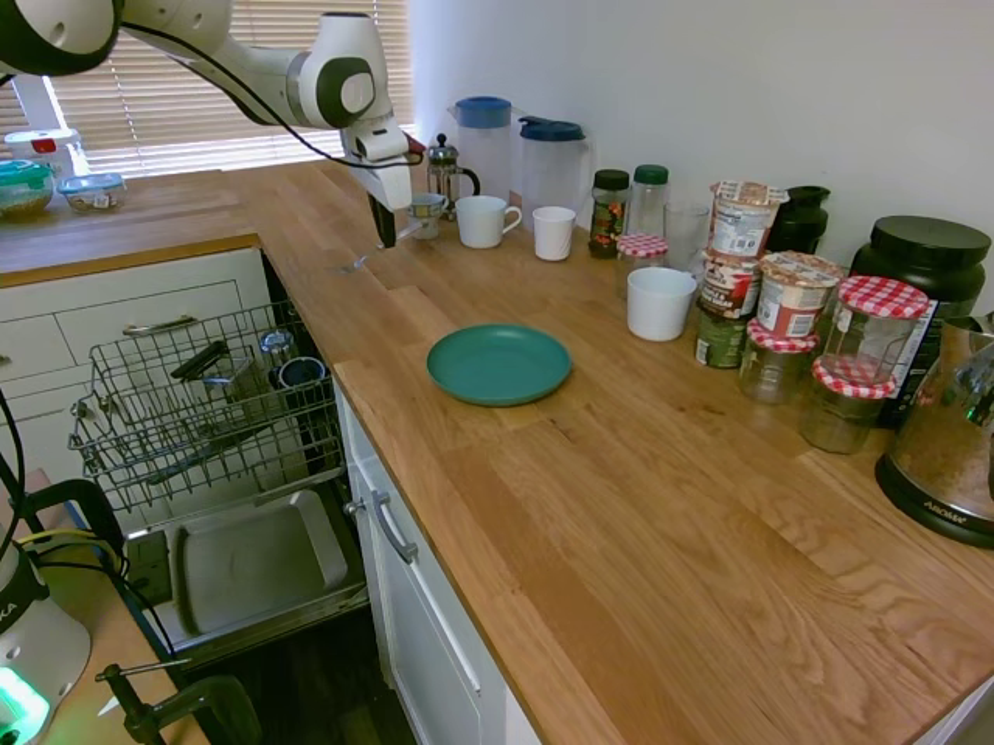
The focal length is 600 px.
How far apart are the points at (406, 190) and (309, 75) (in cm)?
20.0
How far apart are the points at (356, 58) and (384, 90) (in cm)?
8.1
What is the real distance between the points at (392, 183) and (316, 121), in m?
0.135
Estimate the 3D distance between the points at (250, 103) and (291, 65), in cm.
8.1
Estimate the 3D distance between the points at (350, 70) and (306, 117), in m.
0.082
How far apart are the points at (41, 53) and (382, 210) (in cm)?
57.5
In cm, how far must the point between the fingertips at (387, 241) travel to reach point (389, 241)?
1.2
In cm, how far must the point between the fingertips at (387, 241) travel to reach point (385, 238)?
1.9
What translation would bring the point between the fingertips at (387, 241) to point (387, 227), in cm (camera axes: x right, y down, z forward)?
0.6, -1.6, -3.3
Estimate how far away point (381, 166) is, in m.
0.870
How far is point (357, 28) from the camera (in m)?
0.798
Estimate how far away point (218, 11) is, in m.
0.580
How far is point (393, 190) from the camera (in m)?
0.887
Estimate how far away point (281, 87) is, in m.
0.774
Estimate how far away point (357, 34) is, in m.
0.800
